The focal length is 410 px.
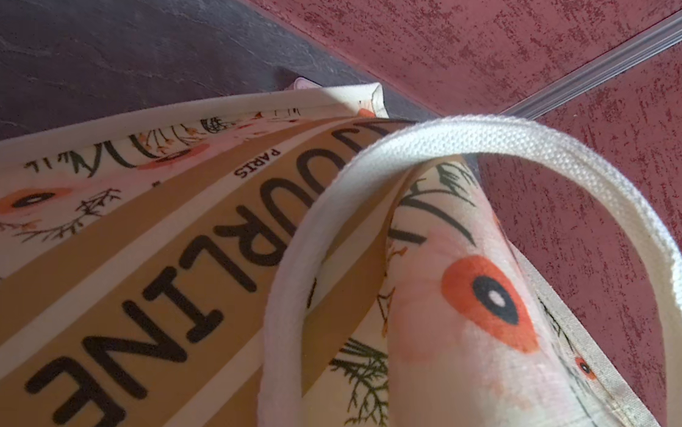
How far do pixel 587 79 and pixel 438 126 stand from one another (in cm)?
79.0

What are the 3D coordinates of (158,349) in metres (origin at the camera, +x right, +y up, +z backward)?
(-0.052, -0.038, -0.126)

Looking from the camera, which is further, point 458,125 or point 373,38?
point 373,38

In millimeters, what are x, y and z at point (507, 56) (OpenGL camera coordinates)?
(284, 247, -693)

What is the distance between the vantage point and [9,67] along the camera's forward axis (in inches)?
13.16

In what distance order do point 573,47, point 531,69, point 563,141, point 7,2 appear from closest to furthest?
1. point 563,141
2. point 7,2
3. point 573,47
4. point 531,69

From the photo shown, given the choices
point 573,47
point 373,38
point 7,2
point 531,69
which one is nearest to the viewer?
point 7,2

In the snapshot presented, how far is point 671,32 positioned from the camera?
0.657m

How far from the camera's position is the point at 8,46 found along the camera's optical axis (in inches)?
13.36

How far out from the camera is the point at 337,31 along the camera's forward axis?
0.610 meters

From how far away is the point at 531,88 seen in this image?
0.788 m

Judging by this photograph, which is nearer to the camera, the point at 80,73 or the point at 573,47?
the point at 80,73

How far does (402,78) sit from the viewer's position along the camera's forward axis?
715mm

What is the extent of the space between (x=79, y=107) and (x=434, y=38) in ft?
1.552

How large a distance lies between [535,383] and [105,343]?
0.119 meters

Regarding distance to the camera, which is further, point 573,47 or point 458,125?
point 573,47

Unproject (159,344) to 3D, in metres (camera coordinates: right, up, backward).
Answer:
(-0.052, -0.037, -0.127)

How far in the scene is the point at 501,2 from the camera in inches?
23.05

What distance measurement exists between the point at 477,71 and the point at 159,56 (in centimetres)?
51.1

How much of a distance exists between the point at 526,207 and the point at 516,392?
83.3 centimetres

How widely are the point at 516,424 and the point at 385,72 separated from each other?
677 millimetres

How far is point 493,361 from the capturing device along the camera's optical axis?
0.078 metres

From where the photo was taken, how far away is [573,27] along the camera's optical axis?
0.650 meters
